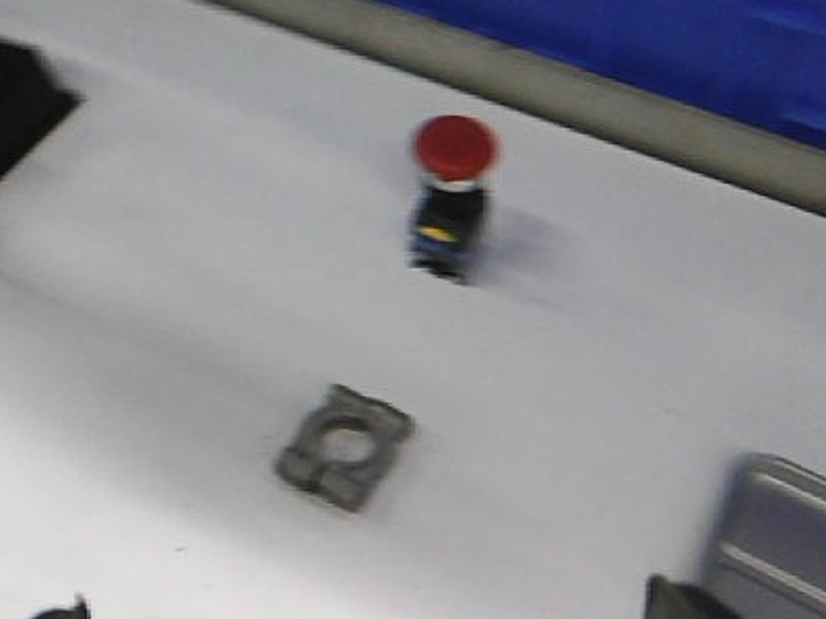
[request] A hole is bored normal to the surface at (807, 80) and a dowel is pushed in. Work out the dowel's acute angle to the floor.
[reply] Approximately 9 degrees.
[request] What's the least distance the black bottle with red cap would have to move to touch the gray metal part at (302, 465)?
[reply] Approximately 8.3 cm.
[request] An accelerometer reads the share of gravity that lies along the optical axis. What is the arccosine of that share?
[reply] Approximately 38 degrees.
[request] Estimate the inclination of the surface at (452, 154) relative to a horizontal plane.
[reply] Approximately 8 degrees.
